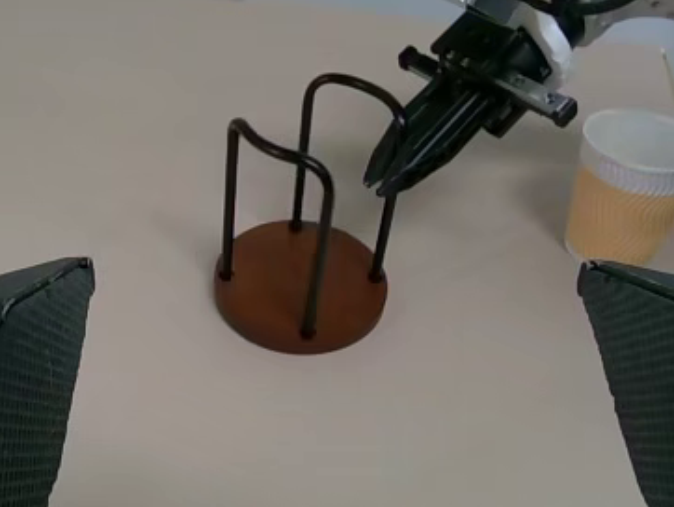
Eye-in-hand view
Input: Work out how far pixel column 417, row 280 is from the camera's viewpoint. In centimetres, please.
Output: about 45 centimetres
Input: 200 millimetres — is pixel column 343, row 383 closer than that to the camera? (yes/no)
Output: no
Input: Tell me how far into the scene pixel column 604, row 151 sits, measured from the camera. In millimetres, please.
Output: about 439 millimetres
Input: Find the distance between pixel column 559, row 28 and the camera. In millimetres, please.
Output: about 377 millimetres
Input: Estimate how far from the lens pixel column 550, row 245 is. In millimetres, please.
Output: about 484 millimetres
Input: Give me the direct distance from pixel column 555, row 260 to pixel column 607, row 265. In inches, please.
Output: about 15 inches
